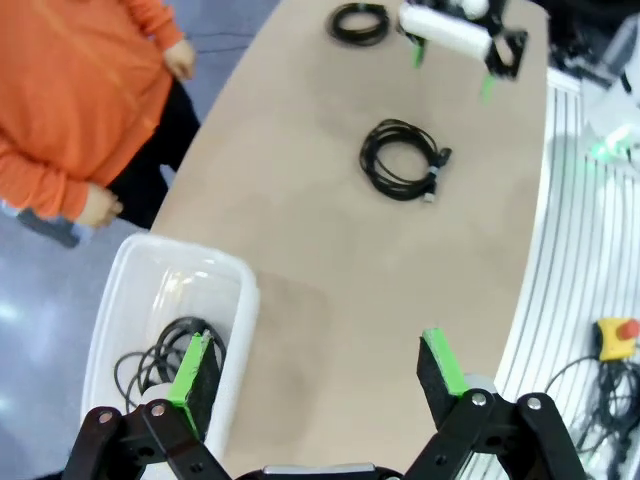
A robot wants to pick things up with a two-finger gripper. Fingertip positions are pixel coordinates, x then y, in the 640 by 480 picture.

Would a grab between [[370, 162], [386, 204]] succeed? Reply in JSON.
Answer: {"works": false, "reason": "finger_hits_object"}

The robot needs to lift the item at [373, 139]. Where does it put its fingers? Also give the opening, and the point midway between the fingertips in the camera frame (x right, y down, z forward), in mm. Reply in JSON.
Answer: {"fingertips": [[354, 155], [383, 159]], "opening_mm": 47, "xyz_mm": [78, -140, 556]}

